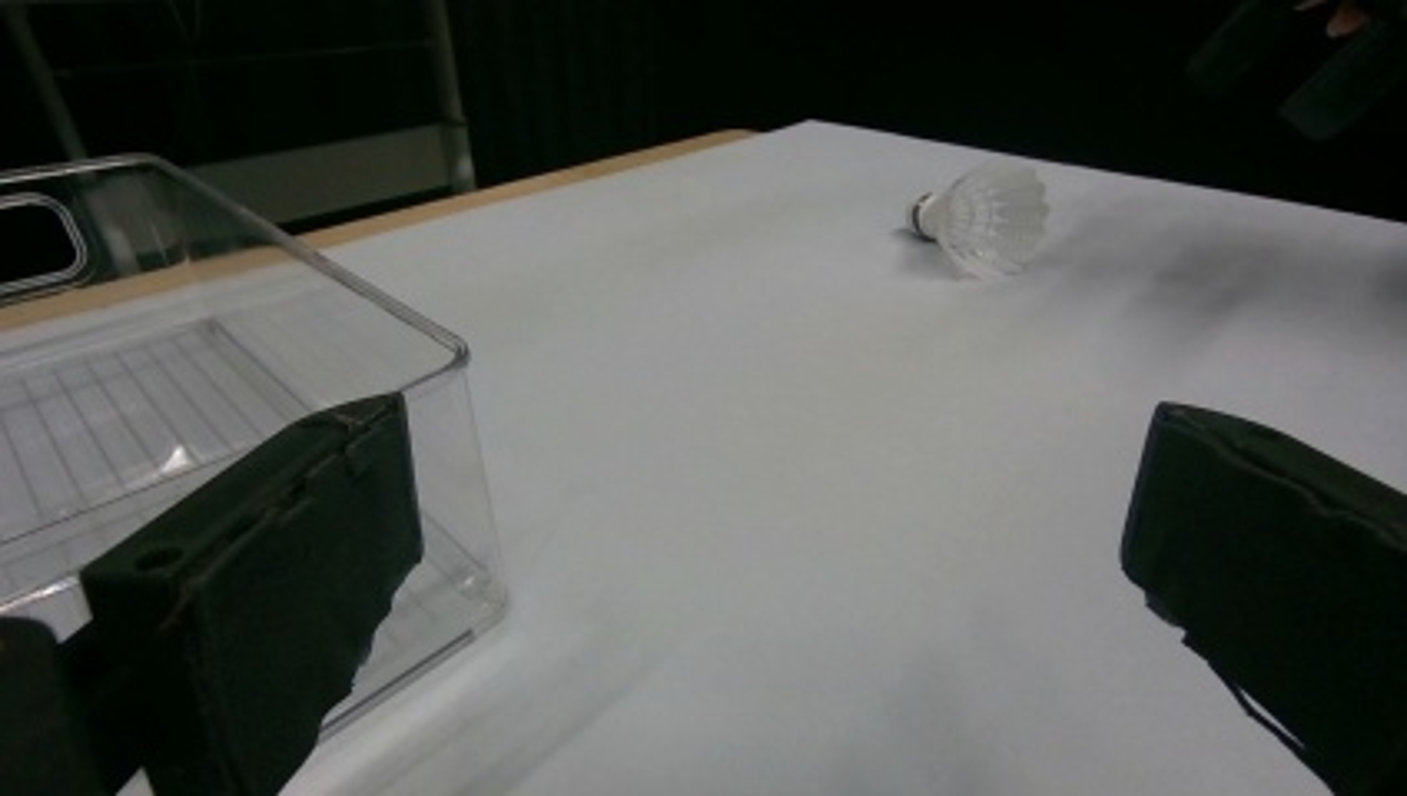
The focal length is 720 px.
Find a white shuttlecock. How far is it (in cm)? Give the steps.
Position in the image: (983, 220)
Endpoints: (963, 178), (1012, 272)
Apparent size = √((1012 − 963)² + (272 − 178)²) = 106 px
Physical size ≈ 6.0 cm
Depth = focal length × physical size / apparent size = 720 × 6.0 / 106 = 40.8 cm
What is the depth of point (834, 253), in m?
0.415
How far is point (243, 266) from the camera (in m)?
0.251
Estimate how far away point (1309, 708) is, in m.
0.065
